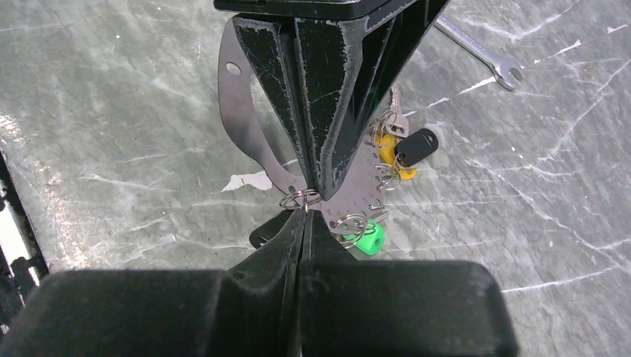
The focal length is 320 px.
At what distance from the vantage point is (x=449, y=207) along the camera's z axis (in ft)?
0.877

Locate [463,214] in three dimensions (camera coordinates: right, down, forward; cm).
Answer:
(12.0, 3.2, 27.1)

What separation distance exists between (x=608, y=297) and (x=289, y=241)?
356 millimetres

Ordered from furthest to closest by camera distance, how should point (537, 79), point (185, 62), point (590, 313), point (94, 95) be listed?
point (537, 79) > point (590, 313) > point (185, 62) > point (94, 95)

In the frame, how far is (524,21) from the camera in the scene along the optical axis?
35.5cm

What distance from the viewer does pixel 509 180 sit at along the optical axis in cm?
29.5

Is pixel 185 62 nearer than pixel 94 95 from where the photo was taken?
No

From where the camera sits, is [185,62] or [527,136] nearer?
[185,62]

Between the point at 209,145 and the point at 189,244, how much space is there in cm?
6.6

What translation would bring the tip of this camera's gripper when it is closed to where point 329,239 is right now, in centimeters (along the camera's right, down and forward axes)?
(0.8, 0.1, -4.6)

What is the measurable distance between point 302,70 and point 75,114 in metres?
0.173

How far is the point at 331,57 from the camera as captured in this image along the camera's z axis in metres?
0.094

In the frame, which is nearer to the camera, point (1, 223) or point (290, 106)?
point (290, 106)

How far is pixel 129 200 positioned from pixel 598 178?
1.417 ft

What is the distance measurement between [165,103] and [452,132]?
0.764ft

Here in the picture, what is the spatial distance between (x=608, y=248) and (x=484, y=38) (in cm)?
24.3

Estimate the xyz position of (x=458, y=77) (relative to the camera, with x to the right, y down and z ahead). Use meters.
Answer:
(0.130, -0.094, 0.304)

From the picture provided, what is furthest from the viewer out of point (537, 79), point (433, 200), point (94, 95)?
point (537, 79)

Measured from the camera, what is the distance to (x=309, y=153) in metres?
0.131

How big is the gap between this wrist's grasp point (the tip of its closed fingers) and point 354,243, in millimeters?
87

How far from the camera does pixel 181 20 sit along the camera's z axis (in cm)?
23.2

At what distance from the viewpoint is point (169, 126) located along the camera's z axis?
0.213 meters

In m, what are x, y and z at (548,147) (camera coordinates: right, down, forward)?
(0.228, -0.030, 0.321)

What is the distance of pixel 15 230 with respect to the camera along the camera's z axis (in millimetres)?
175

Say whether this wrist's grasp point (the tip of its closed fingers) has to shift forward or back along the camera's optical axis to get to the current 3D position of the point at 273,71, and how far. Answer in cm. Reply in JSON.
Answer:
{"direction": "back", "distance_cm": 3.6}

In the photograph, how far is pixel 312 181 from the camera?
14.3 cm

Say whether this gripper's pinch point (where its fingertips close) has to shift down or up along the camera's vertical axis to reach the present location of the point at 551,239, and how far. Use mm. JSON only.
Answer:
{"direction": "down", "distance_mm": 39}
